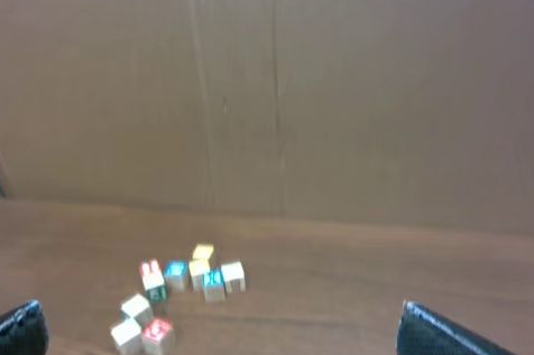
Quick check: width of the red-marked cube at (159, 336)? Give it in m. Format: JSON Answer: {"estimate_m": 0.043}
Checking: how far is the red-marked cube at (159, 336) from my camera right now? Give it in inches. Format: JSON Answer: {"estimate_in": 17.8}
